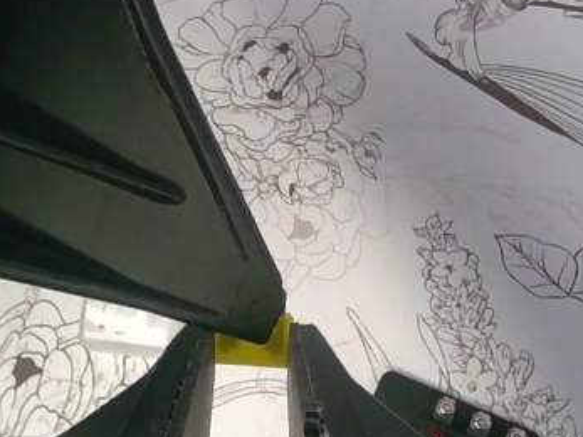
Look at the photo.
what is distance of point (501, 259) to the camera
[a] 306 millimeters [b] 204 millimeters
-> [a] 306 millimeters
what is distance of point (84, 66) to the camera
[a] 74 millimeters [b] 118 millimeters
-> [b] 118 millimeters
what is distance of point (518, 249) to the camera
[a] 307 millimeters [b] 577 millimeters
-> [a] 307 millimeters
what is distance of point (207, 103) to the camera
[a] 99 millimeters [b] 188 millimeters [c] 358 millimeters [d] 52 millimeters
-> [c] 358 millimeters
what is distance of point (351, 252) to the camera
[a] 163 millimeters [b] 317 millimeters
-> [b] 317 millimeters
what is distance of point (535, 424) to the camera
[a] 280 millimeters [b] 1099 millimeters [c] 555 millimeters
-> [a] 280 millimeters
